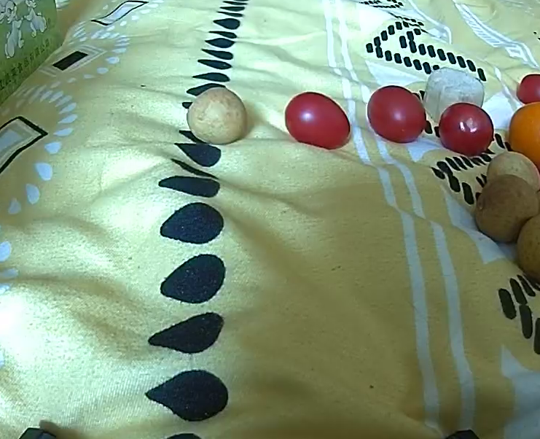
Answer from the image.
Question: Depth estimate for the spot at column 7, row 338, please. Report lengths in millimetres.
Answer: Roughly 102 mm from the viewpoint.

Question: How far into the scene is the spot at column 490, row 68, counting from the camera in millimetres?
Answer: Close to 256 mm.

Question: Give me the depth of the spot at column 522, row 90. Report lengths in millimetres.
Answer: Maybe 240 mm.

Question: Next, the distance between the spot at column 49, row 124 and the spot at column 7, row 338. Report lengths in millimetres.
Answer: 110 mm or so.

